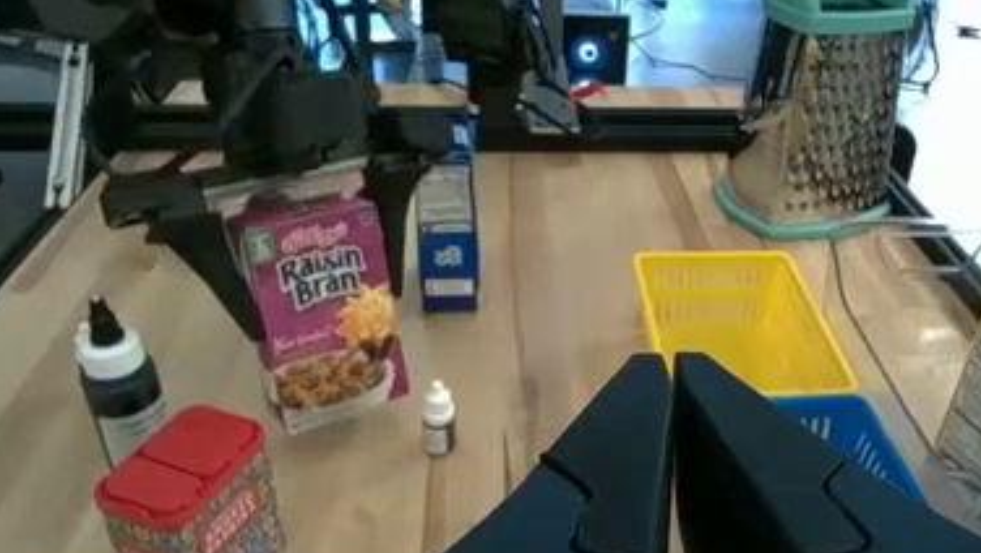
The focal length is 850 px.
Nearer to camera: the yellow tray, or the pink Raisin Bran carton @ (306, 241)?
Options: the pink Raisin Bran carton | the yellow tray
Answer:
the pink Raisin Bran carton
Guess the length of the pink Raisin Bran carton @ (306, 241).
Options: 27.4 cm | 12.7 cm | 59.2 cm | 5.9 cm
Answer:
12.7 cm
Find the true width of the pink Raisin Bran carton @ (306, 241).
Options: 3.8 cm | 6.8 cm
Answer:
6.8 cm
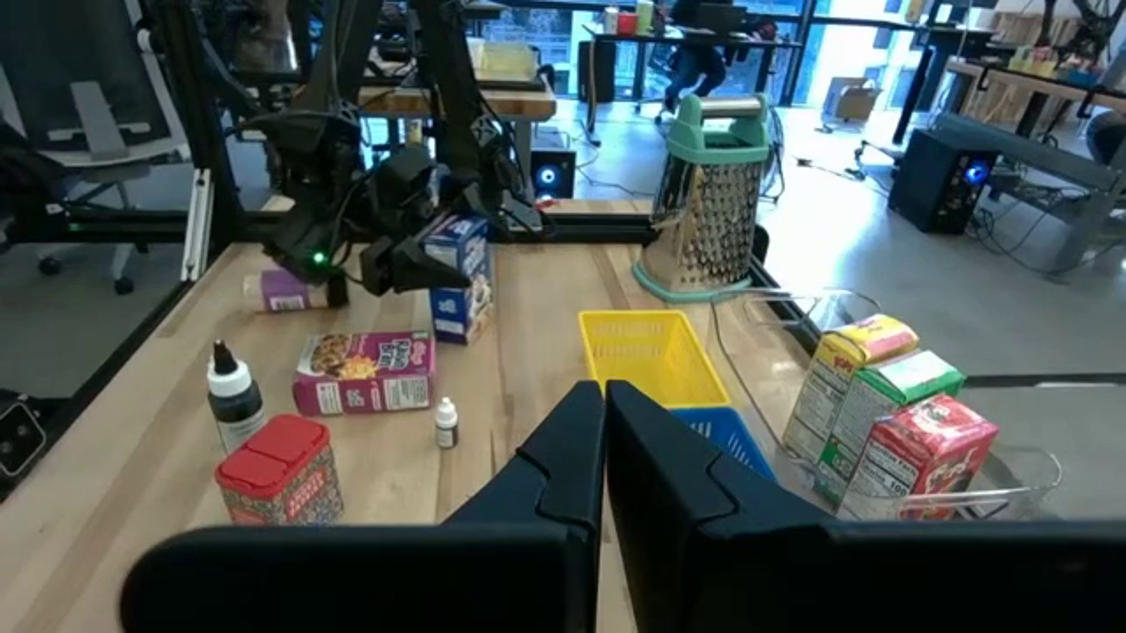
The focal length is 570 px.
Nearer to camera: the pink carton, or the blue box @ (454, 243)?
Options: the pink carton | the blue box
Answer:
the pink carton
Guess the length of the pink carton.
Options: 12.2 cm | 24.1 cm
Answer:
12.2 cm
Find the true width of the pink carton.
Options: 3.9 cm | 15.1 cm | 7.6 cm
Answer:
7.6 cm
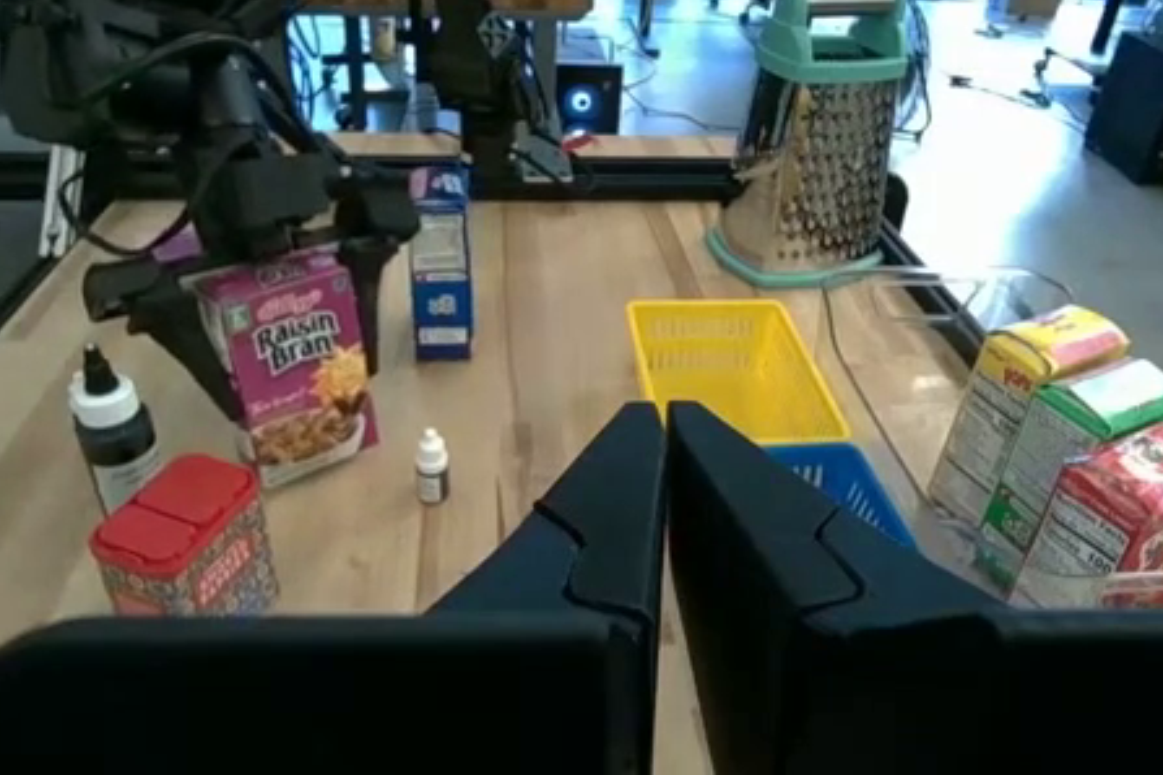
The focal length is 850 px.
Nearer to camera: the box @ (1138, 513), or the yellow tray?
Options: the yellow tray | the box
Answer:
the box
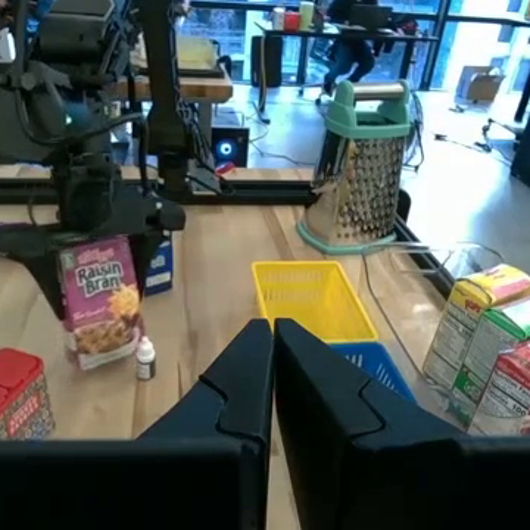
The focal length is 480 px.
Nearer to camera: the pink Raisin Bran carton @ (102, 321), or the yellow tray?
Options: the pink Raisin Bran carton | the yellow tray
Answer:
the pink Raisin Bran carton
